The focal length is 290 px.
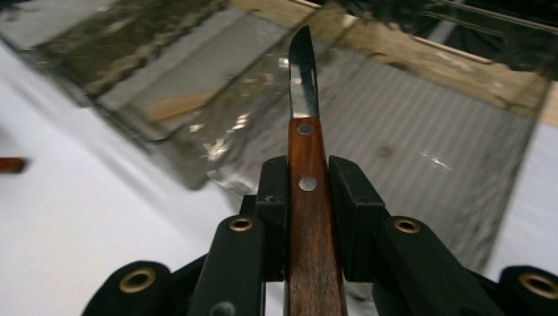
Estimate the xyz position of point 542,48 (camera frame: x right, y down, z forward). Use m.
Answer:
(0.225, -0.094, 0.243)

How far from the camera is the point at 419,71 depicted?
316mm

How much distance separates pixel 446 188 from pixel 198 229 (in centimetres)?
21.1

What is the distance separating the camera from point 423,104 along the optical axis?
0.956ft

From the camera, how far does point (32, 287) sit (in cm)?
22.2

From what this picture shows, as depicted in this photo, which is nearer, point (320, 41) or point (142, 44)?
point (320, 41)

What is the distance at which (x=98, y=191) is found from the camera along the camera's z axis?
26.4 centimetres

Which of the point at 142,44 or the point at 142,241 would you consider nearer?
the point at 142,241

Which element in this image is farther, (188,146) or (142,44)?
(142,44)

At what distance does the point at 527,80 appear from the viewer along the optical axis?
26.3 centimetres

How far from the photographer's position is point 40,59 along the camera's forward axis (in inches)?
10.83

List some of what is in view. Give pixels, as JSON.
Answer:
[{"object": "blade", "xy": [303, 79]}]

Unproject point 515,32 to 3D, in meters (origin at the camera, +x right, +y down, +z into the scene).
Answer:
(0.206, -0.109, 0.247)

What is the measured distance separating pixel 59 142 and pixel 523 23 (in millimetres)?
453

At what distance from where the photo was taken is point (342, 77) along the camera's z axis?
0.295 meters

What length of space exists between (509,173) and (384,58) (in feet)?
0.674

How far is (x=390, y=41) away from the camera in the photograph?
32.1 centimetres

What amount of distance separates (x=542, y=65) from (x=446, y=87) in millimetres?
75
